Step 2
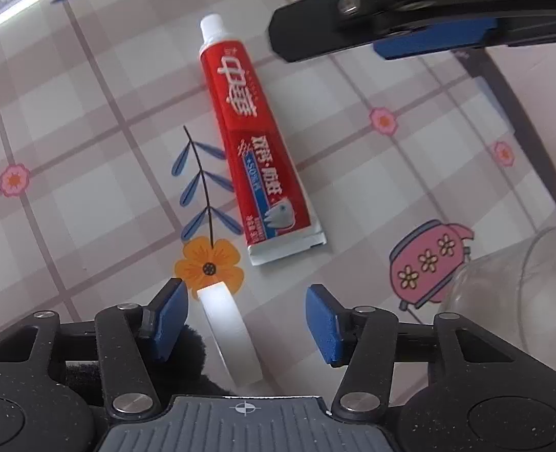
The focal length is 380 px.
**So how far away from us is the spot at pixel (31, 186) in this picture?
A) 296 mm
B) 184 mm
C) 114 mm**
B

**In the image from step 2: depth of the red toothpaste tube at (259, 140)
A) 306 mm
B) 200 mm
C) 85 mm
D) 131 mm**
B

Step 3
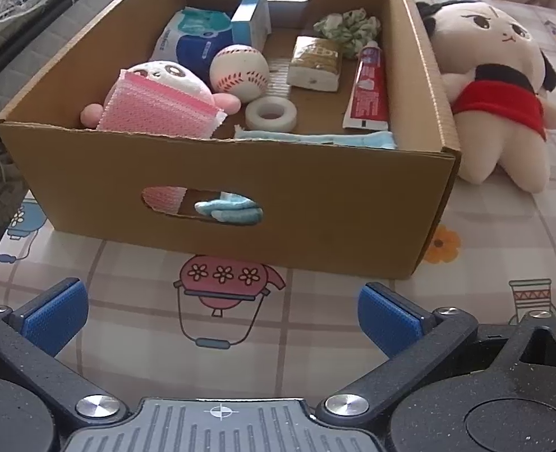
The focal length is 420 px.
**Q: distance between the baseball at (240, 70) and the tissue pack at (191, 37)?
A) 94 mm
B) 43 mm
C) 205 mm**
A

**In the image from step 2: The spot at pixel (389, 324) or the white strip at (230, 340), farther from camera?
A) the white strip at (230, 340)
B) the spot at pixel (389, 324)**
A

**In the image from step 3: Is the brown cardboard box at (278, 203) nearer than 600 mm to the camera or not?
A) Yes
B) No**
A

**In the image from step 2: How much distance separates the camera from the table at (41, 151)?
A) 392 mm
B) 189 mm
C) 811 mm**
B

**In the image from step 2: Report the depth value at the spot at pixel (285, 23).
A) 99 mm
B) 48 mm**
A

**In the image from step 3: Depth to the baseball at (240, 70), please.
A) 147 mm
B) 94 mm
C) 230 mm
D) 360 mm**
D

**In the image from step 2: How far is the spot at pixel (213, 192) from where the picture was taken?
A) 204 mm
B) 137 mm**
A

